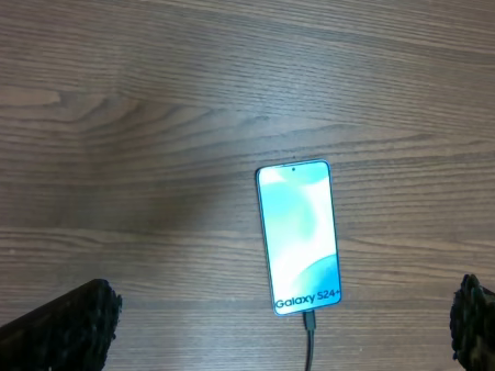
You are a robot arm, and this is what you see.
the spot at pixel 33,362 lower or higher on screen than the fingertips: Lower.
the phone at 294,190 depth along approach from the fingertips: 24.7 cm.
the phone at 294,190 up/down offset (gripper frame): Down by 10.2 cm.
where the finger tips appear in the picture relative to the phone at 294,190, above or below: Below.
